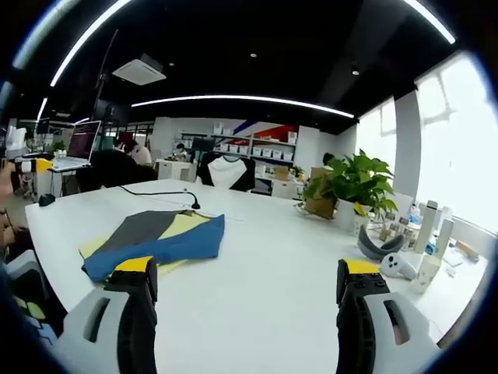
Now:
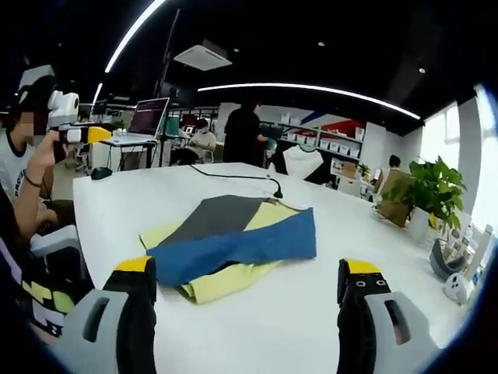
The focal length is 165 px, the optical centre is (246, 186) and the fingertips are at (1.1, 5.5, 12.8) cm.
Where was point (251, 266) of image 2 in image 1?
[158, 266]
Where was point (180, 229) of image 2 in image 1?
[108, 242]
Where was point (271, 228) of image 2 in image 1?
[182, 235]
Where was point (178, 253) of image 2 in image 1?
[104, 261]
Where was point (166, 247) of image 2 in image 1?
[97, 256]
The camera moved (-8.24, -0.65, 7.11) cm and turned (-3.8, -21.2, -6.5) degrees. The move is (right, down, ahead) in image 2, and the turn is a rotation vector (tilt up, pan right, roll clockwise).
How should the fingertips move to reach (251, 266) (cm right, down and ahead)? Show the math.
Same point in image 1: (158, 266)
Lens distortion: too large to triangulate
Estimated depth: about 21.9 cm
Right of the camera: about 0.7 cm
Down from the camera: about 11.6 cm
From the fingertips = (right, down, depth) - fingertips = (0.7, 11.6, 21.9) - (1.1, 5.5, 12.8) = (-0.4, 6.1, 9.1) cm
Would closing now pinch that exact spot? no
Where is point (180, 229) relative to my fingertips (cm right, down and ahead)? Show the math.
Same point in image 1: (108, 242)
Lens distortion: too large to triangulate
Estimated depth: about 28.1 cm
Right of the camera: about -12.3 cm
Down from the camera: about 8.0 cm
From the fingertips = (right, down, depth) - fingertips = (-12.3, 8.0, 28.1) - (1.1, 5.5, 12.8) = (-13.4, 2.5, 15.3) cm
Would closing now pinch that exact spot? no
